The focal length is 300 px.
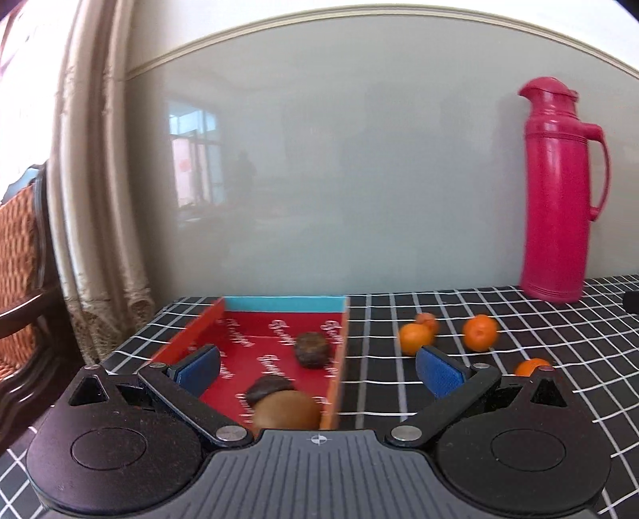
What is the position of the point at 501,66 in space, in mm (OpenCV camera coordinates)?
(349, -403, 385)

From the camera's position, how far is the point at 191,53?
0.461 meters

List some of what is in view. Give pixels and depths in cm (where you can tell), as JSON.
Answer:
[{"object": "shallow red box", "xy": [256, 339], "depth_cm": 38.3}, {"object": "brown kiwi", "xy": [288, 411], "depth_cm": 18.7}, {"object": "wicker chair", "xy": [20, 260]}, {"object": "curtain", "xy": [92, 200], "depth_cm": 46.5}]

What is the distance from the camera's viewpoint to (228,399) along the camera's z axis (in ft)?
0.886

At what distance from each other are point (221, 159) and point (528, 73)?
64.6cm

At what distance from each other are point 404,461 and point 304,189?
0.509m

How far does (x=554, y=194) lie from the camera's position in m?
0.358

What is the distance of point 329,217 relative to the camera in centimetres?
52.7

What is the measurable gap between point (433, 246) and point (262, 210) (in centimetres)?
32.2

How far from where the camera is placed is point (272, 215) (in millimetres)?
541

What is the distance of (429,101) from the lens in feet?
1.436

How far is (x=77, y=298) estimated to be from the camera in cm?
47.1

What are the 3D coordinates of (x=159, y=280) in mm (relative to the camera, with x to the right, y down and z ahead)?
(-371, 11, 622)

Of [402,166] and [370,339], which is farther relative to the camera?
[402,166]

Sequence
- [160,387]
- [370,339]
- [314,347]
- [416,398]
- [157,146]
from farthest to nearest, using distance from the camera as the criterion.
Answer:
[157,146], [370,339], [314,347], [416,398], [160,387]

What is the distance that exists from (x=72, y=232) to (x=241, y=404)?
495 mm

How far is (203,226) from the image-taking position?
1.863ft

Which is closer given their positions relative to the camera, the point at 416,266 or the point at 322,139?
the point at 322,139
